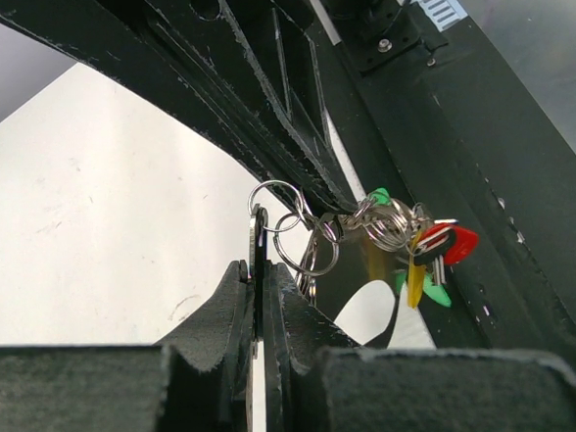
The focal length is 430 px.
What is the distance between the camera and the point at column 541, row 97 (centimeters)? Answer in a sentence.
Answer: From where the picture was taken, the point at column 541, row 97 is about 37.9 cm away.
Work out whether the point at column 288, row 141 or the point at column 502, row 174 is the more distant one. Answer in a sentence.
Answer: Checking the point at column 288, row 141 against the point at column 502, row 174, the farther from the camera turns out to be the point at column 502, row 174.
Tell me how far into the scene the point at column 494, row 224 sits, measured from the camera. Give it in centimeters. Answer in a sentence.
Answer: From the viewpoint of this photo, the point at column 494, row 224 is 36.1 cm away.
